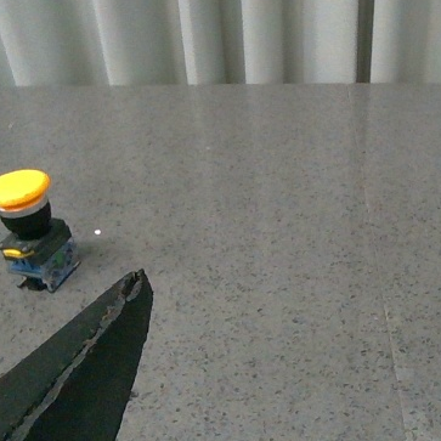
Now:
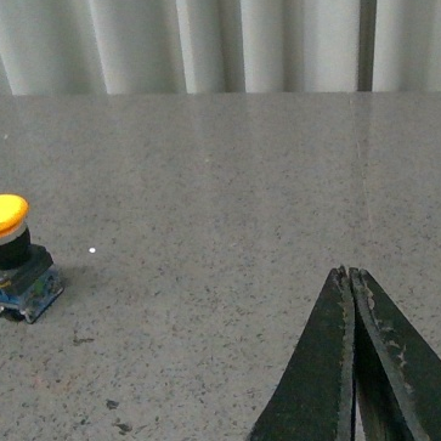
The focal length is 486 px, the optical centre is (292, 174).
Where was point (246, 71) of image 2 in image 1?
[246, 62]
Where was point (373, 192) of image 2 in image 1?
[370, 178]
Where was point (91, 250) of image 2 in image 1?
[96, 232]
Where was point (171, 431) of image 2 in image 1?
[176, 397]
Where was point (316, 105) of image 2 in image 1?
[315, 95]
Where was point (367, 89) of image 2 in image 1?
[365, 80]
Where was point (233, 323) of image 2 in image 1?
[235, 299]
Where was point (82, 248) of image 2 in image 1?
[87, 230]
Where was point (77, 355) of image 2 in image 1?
hidden
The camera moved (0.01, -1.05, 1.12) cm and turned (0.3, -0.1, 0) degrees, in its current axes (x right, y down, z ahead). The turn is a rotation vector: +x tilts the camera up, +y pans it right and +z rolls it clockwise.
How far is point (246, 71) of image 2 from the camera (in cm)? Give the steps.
Match in image 1: (246, 62)
Lens distortion: small
Corrected for the turn = (246, 62) rotated by (-0.3, 0.1, 0) degrees = (247, 65)
Disparity in y = 65 - 71 = -6 px, too small to triangulate
Estimated depth: about 68.0 cm
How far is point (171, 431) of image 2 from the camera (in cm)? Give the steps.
Match in image 1: (176, 397)
Lens distortion: small
Corrected for the turn = (176, 397) rotated by (-0.3, 0.1, 0) degrees = (177, 400)
Disparity in y = 400 - 431 = -31 px
Pixels from centre = 400 - 174 = 226 px
Depth = (focal length * move down - pixels from centre * move ahead) / disparity = (486 * (-1.05) - 226 * 1.12) / (-31) = (-510.3 - 253.12) / (-31) = -763.42 / (-31) = 24.6 cm
